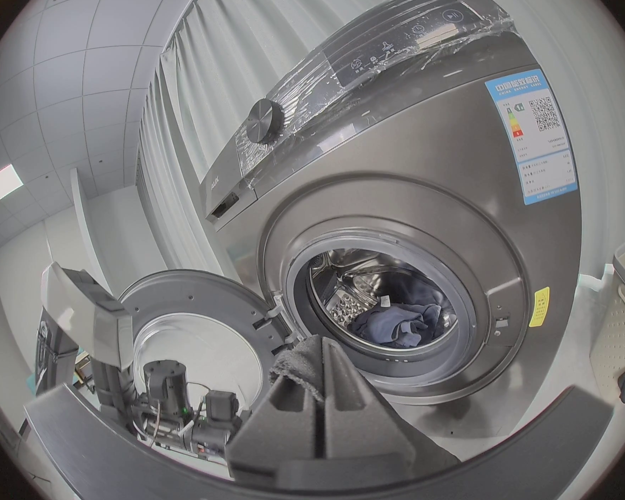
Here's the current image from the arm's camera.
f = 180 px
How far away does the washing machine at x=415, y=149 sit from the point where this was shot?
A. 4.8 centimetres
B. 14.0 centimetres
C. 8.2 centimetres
B
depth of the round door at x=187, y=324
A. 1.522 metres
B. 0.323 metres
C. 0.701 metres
B
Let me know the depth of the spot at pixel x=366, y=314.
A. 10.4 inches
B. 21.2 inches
B
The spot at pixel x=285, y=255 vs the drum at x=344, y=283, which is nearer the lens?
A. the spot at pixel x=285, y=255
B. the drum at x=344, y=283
A
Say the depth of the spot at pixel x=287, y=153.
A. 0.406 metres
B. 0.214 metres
B
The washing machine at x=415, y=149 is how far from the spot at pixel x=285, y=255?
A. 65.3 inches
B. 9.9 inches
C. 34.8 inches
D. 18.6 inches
B
